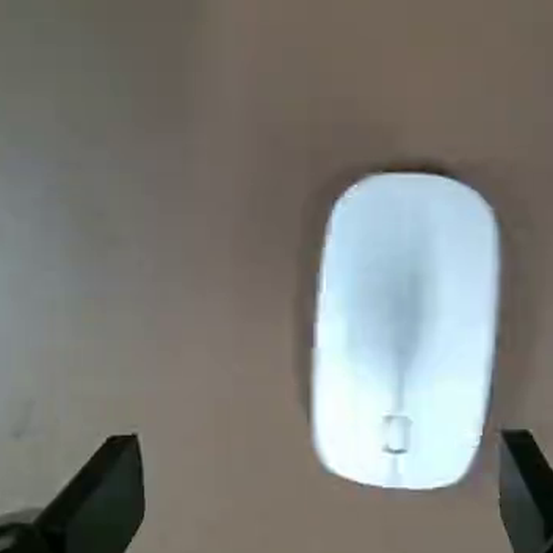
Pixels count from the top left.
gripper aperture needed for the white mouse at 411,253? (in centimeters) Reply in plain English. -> The white mouse at 411,253 is approximately 6.3 cm in width.
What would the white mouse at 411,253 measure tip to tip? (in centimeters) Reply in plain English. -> The estimate for the length of the white mouse at 411,253 is 11.5 cm.
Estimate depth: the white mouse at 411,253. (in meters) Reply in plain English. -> From where the picture was taken, the white mouse at 411,253 is about 0.211 m away.
